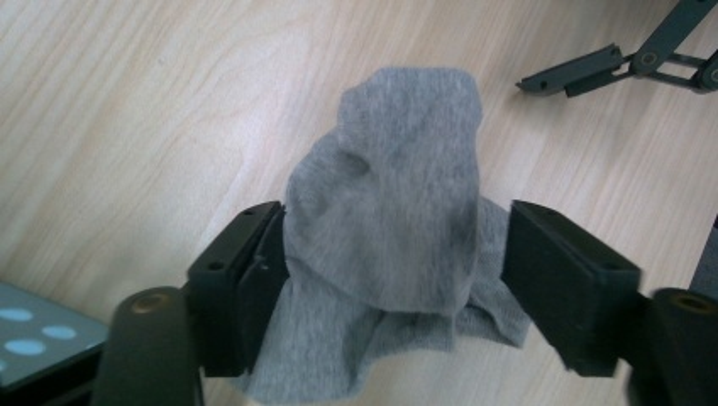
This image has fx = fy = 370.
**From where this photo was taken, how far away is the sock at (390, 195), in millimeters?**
I'd say 122 mm.

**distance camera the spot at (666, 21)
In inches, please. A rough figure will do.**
The spot at (666, 21) sits about 5 in away.

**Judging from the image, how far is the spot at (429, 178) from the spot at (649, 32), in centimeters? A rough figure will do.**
Somewhere around 19 cm.

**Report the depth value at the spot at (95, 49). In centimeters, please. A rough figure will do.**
Roughly 15 cm.

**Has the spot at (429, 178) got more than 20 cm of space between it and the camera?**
No.

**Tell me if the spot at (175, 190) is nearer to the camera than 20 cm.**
Yes.

